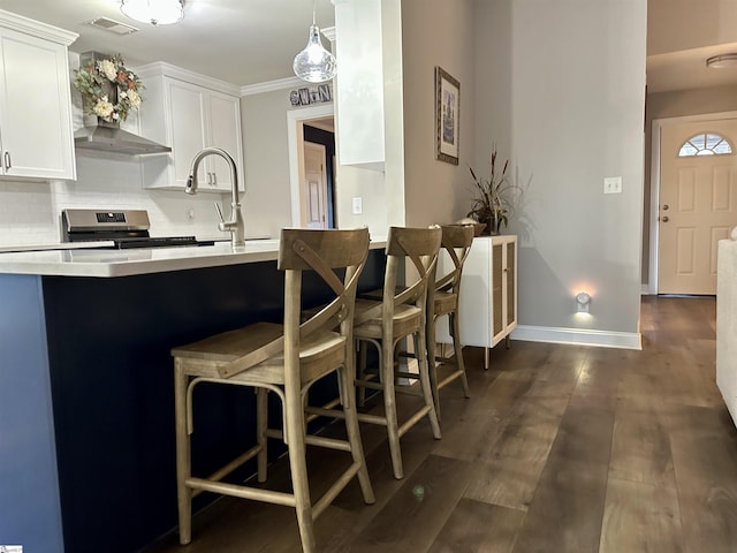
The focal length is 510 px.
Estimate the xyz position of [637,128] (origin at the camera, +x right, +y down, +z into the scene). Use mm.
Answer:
(1837, -1011, 3492)

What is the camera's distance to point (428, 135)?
3.12 metres

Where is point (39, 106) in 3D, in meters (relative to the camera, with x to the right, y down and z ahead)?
(-2.33, -1.20, 3.62)

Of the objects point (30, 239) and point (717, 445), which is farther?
point (30, 239)

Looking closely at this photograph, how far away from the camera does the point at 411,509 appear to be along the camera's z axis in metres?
1.65

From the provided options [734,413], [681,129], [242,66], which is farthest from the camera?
[681,129]

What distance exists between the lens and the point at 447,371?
321cm

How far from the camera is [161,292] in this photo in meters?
1.52

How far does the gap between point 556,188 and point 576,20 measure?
1.18 meters

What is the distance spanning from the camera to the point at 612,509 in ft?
5.32

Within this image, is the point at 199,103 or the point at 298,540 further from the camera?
the point at 199,103

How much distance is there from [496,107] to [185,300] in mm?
3127

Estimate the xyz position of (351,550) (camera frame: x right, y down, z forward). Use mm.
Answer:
(-47, 777, 1451)

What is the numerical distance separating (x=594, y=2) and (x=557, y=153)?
3.40 feet

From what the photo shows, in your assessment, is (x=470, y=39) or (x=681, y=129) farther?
(x=681, y=129)

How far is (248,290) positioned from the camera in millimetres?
1854

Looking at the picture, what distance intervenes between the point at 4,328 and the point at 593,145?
11.9 ft

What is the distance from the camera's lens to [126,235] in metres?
4.39

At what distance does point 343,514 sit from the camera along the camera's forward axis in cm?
163

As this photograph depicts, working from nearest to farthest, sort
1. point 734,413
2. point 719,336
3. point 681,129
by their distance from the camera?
point 734,413, point 719,336, point 681,129

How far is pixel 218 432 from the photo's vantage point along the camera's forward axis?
5.69ft

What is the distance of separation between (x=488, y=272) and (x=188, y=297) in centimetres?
197

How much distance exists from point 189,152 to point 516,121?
2.94m
